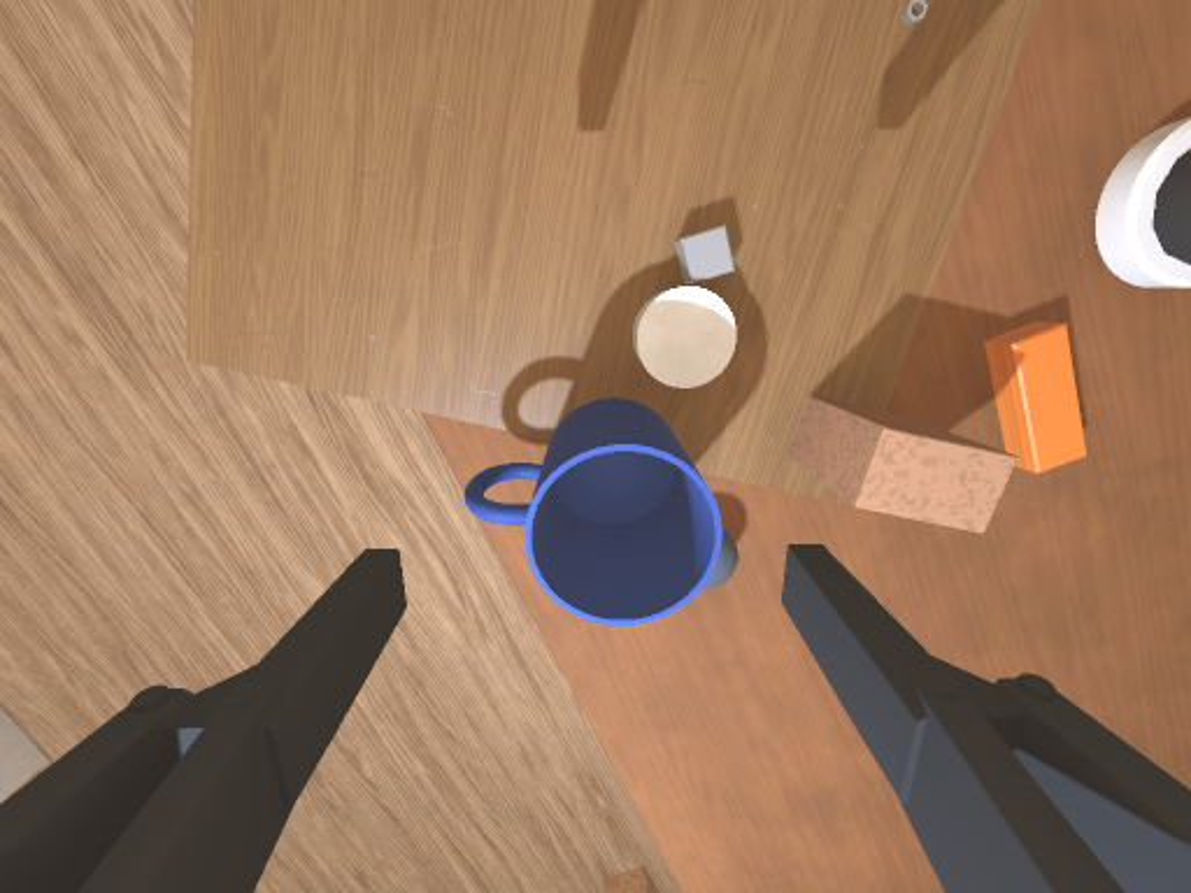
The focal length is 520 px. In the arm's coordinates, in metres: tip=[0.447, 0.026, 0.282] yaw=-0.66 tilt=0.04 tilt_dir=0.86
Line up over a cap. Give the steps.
Cap: at (685, 336)
Spot straight below the gripper: (591, 418)
Offset right in the image ≈ 0.051 m
Offset up in the image ≈ 0.051 m
Image right, in the arm's axes = (cos(yaw), sin(yaw)) = (cos(-0.66), sin(-0.66)) = (0.790, -0.613)
Image up, in the arm's axes = (-sin(yaw), cos(yaw)) = (0.613, 0.790)
Move = offset right * image right + offset up * image up = 0.051 * (0.790, -0.613) + 0.051 * (0.613, 0.790) = (0.072, 0.009) m
Target = tip + move = (0.447, 0.026) + (0.072, 0.009) = (0.519, 0.035) m
Length of the move = sqrt(0.072^2 + 0.009^2) = 0.073 m
Lined up to begin with (within 0.02 m)? 0.073 >= 0.02, so no
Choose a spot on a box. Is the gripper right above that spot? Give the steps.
Box: at (901, 466)
Spot straight below the gripper: (591, 418)
Offset right in the image ≈ 0.145 m
Offset up in the image ≈ -0.008 m
Image right, in the arm's axes = (cos(yaw), sin(yaw)) = (cos(-0.66), sin(-0.66)) = (0.790, -0.613)
Image up, in the arm's axes = (-sin(yaw), cos(yaw)) = (0.613, 0.790)
Move = offset right * image right + offset up * image up = 0.145 * (0.790, -0.613) + (-0.008) * (0.613, 0.790) = (0.110, -0.095) m
Target = tip + move = (0.447, 0.026) + (0.110, -0.095) = (0.557, -0.069) m
Length of the move = sqrt(0.110^2 + (-0.095)^2) = 0.145 m
Lined up (within 0.02 m)? 0.145 >= 0.02, so no
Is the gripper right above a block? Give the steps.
Block: at (705, 254)
Spot straight below the gripper: (591, 418)
Offset right in the image ≈ 0.063 m
Offset up in the image ≈ 0.093 m
Image right, in the arm's axes = (cos(yaw), sin(yaw)) = (cos(-0.66), sin(-0.66)) = (0.790, -0.613)
Image up, in the arm's axes = (-sin(yaw), cos(yaw)) = (0.613, 0.790)
Move = offset right * image right + offset up * image up = 0.063 * (0.790, -0.613) + 0.093 * (0.613, 0.790) = (0.107, 0.035) m
Target = tip + move = (0.447, 0.026) + (0.107, 0.035) = (0.554, 0.061) m
Length of the move = sqrt(0.107^2 + 0.035^2) = 0.113 m
Lined up (within 0.02 m)? 0.113 >= 0.02, so no
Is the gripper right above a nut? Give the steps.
Nut: at (920, 12)
Spot straight below the gripper: (591, 418)
Offset right in the image ≈ 0.174 m
Offset up in the image ≈ 0.213 m
Image right, in the arm's axes = (cos(yaw), sin(yaw)) = (cos(-0.66), sin(-0.66)) = (0.790, -0.613)
Image up, in the arm's axes = (-sin(yaw), cos(yaw)) = (0.613, 0.790)
Move = offset right * image right + offset up * image up = 0.174 * (0.790, -0.613) + 0.213 * (0.613, 0.790) = (0.268, 0.062) m
Target = tip + move = (0.447, 0.026) + (0.268, 0.062) = (0.715, 0.088) m
Length of the move = sqrt(0.268^2 + 0.062^2) = 0.275 m
Lined up (within 0.02 m)? 0.275 >= 0.02, so no
